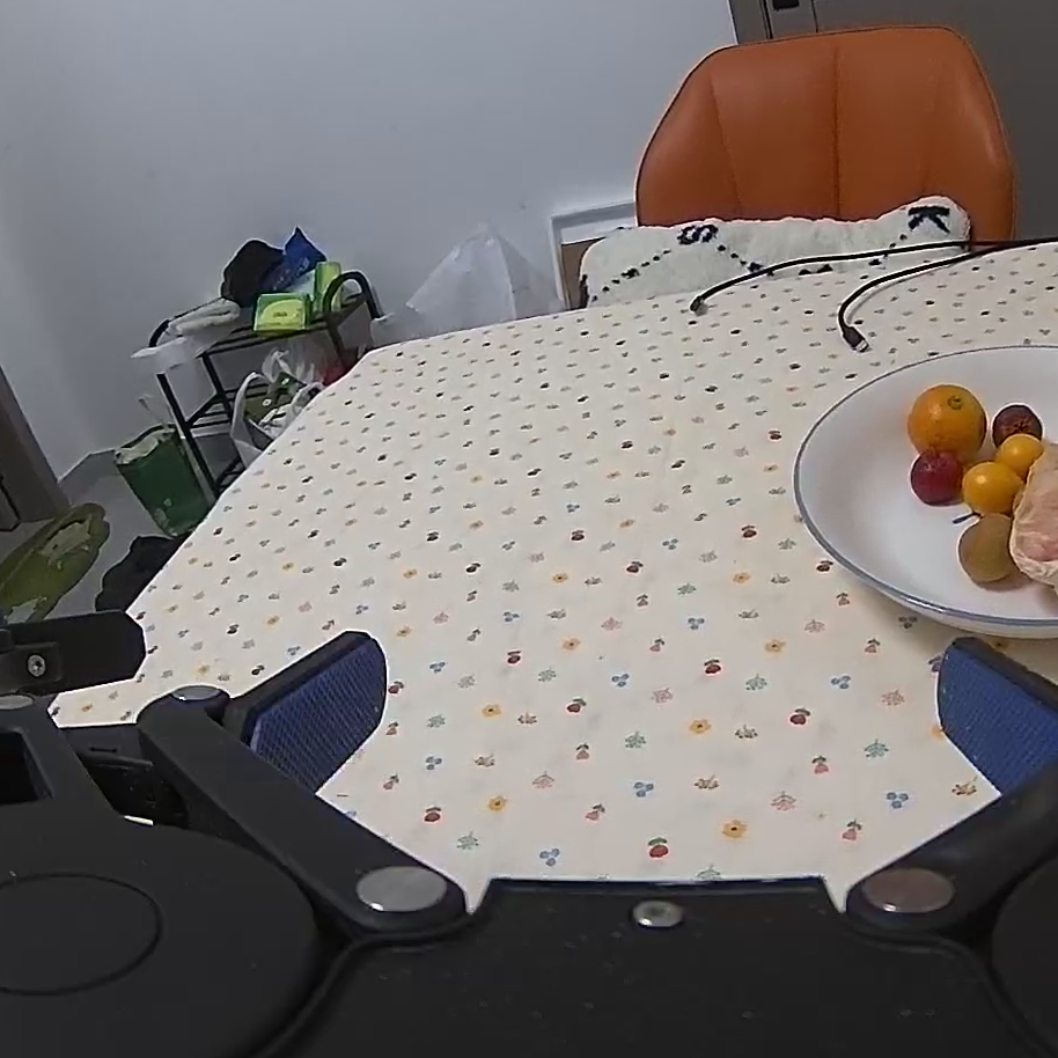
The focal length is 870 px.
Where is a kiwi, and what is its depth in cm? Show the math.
Location: (990, 539)
Edges: (984, 516), (988, 586)
Size in pixels = sqrt((988 - 984)**2 + (586 - 516)**2) = 70 px
True size ~ 2.8 cm
Depth = focal length * true size / size in pixels = 870 * 2.8 / 70 = 34.8 cm
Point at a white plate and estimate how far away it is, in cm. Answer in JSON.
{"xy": [854, 461], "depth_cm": 40.1}
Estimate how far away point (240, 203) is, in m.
2.030
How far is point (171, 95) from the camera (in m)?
1.890
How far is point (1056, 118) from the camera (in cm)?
166.7
